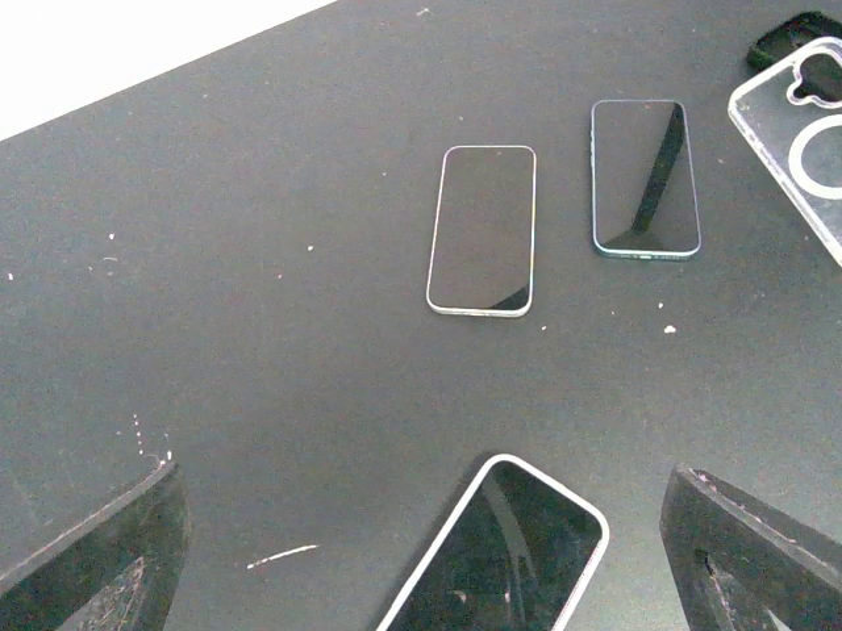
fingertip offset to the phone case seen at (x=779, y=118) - right: 25 cm, then up: 4 cm, then forward: 32 cm
